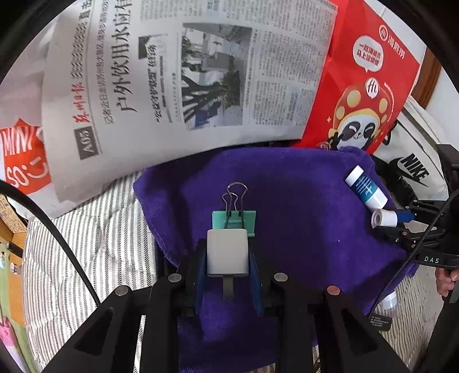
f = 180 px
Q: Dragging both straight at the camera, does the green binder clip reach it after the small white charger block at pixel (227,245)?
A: Yes
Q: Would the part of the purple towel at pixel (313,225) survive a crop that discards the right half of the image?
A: No
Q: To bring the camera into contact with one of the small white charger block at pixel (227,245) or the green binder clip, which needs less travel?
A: The small white charger block
